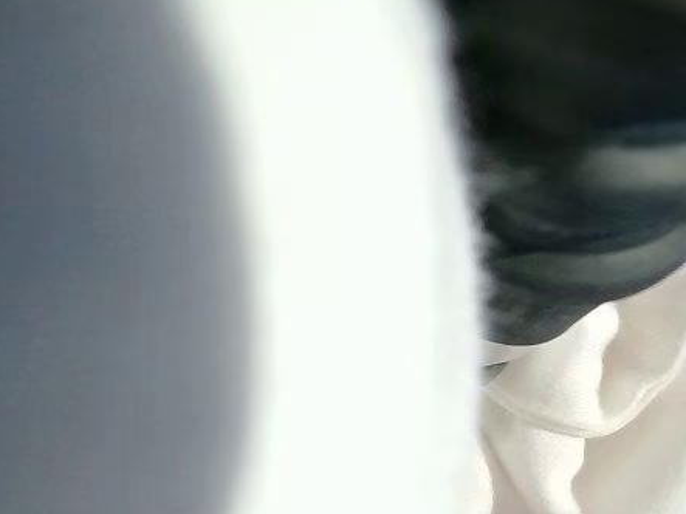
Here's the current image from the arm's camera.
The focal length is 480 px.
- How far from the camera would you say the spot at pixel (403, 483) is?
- 2.8 inches
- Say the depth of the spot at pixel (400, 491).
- 2.8 inches
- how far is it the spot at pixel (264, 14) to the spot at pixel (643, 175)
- 2.3 inches
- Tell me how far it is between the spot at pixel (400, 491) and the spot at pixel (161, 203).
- 2.1 inches
